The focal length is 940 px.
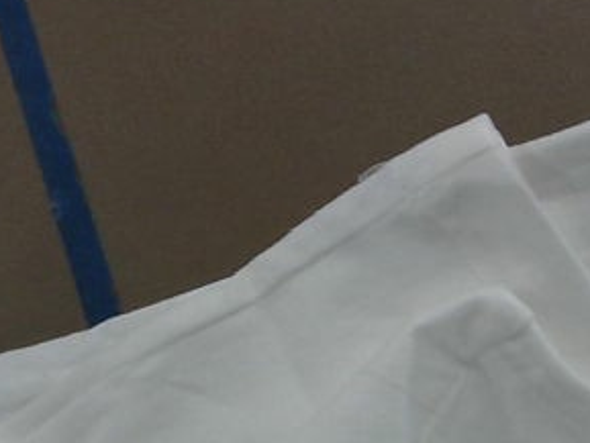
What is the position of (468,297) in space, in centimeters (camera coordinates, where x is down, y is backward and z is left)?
(1.7, -21.4, -4.0)

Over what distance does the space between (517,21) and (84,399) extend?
0.457 feet

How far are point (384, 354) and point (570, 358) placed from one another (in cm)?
4.2

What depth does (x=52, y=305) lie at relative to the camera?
0.245m

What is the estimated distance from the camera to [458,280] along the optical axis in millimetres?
215

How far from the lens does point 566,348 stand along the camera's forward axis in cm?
20.9

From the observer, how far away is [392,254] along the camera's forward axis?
220 mm

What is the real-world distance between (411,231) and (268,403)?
53 mm

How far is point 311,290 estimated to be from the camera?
224 millimetres

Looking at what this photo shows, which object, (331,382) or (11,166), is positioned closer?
(331,382)

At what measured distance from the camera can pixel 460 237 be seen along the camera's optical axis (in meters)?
0.216

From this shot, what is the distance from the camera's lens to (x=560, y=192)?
0.212m

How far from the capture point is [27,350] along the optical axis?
0.244m

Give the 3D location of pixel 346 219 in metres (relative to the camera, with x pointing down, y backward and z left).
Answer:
(0.000, -0.223, -0.012)

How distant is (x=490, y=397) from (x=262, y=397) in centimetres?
5.4

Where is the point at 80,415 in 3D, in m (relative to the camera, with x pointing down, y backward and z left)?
(0.048, -0.237, 0.052)

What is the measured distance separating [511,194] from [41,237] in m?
0.119

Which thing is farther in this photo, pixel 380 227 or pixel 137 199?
pixel 137 199

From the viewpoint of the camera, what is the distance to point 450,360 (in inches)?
8.42

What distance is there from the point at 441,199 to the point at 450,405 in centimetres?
4.8
